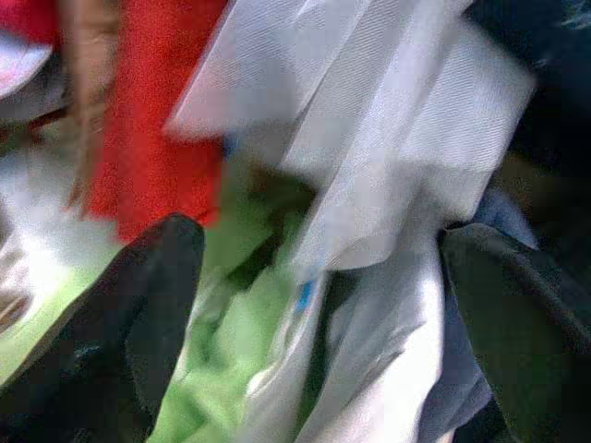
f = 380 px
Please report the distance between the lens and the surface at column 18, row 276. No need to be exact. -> roughly 30 centimeters
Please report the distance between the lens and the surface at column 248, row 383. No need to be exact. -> roughly 28 centimeters
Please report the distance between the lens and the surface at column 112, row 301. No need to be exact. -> roughly 6 centimeters
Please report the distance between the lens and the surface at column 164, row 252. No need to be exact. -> roughly 8 centimeters
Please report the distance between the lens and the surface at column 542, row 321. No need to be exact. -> roughly 6 centimeters
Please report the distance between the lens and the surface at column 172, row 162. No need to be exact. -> roughly 16 centimeters
